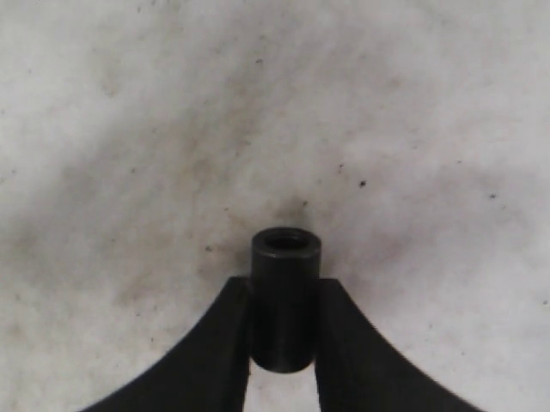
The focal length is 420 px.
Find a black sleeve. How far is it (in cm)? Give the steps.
Location: (285, 258)
Opposite edges: (282, 372), (286, 227)
Size in the image = sqrt((286 - 282)^2 + (372 - 227)^2) = 145 px
Physical size ≈ 3.6 cm
Depth = focal length * physical size / size in the image = 420 * 3.6 / 145 = 10.4 cm
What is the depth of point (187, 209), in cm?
11.5
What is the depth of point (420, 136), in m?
0.122
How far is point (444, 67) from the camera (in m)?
0.117
